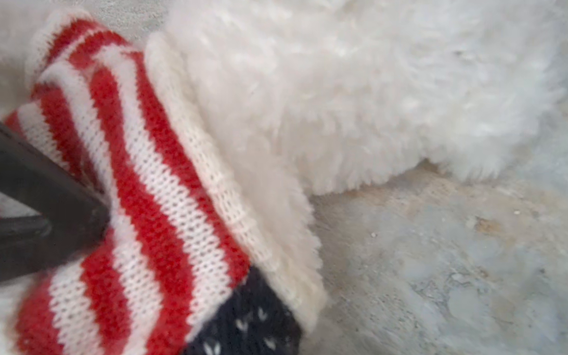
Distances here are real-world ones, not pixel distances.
Input: Compute the norm of the vector from the spot at pixel column 399, row 178 to the spot at pixel column 473, row 79. Answer in a sentence.
Output: The segment joining the spot at pixel column 399, row 178 and the spot at pixel column 473, row 79 has a length of 5cm.
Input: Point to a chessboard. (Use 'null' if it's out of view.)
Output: null
Input: camera distance: the sweater located at column 144, row 217 less than the spot at pixel column 426, row 42? (Use 'null' if it's out of view.)
Output: yes
Input: Camera-to-spot at pixel column 251, row 116 range? Answer in a sentence.
Output: The camera is separated from the spot at pixel column 251, row 116 by 11cm.
